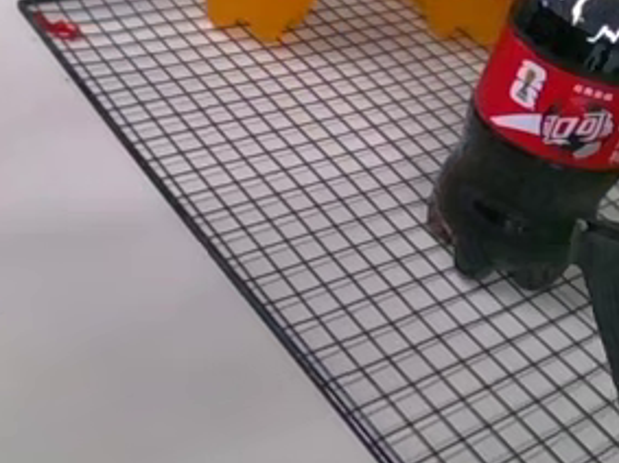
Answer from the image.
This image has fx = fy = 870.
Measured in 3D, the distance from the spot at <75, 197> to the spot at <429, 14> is 25.3 centimeters.
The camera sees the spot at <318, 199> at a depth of 36.4 centimeters.
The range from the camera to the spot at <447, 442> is 28.8 centimeters.
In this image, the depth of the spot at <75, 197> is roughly 33.5 centimeters.
